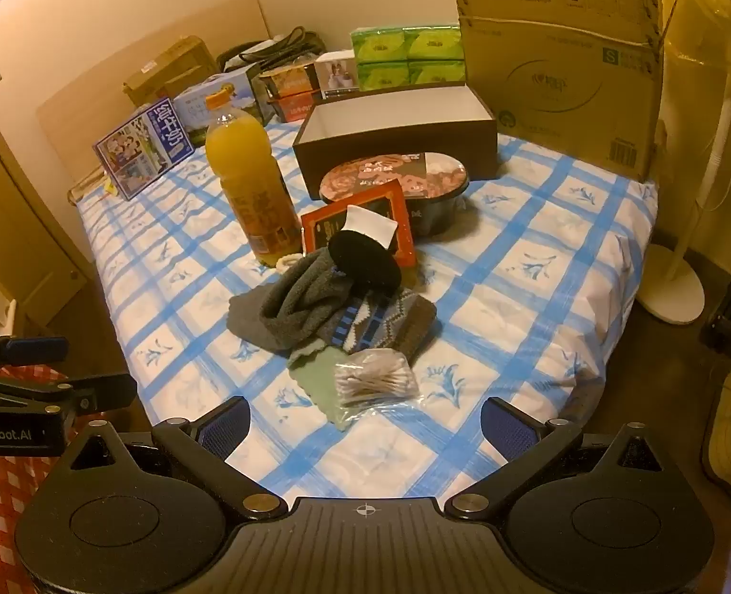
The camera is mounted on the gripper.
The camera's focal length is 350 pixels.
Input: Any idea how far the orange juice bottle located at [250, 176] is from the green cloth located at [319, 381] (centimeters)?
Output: Best guess: 28 cm.
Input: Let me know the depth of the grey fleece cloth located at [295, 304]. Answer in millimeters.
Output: Close to 391 mm.
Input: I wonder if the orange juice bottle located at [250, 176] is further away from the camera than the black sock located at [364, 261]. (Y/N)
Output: Y
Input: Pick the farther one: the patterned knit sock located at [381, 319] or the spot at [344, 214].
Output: The spot at [344, 214] is farther.
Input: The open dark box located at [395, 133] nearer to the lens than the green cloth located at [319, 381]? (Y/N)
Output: N
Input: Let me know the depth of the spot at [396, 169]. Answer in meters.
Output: The depth is 0.50 m.
